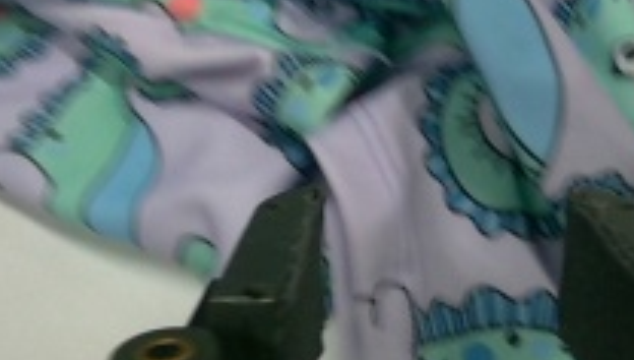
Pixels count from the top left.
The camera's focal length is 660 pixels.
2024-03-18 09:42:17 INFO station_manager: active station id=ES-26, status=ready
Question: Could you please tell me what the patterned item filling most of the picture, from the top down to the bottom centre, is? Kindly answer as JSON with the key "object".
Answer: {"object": "fabric"}

Question: Estimate depth: the fabric near 458,337. I need it in centimeters. Leave out the unit.
Answer: 13.2

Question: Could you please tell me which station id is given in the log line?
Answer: The station id is ES-26.

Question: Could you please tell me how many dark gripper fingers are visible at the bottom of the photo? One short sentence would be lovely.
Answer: There are two gripper fingers visible.

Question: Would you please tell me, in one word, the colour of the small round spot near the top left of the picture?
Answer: Red

